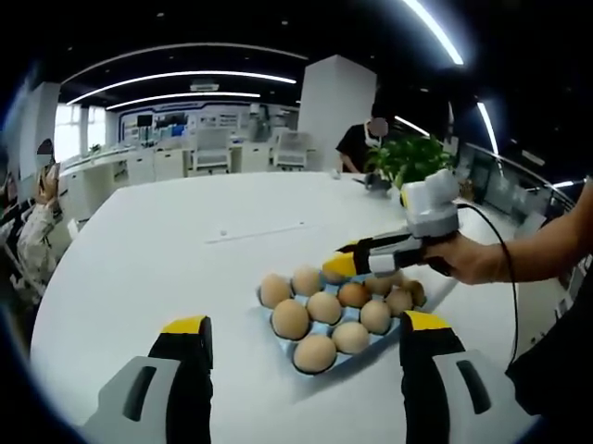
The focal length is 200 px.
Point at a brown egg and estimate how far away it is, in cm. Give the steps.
Pixel: (274, 290)
Edges: (260, 298), (286, 281)
Span in the image = sqrt((286 - 260)^2 + (298 - 281)^2) = 31 px
Actual span ≈ 4.0 cm
Depth = focal length * actual span / span in the image = 200 * 4.0 / 31 = 25.8 cm
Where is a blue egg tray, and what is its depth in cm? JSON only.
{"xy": [350, 314], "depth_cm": 22.3}
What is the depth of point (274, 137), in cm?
289.2
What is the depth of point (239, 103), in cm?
576.9
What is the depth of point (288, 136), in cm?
267.2
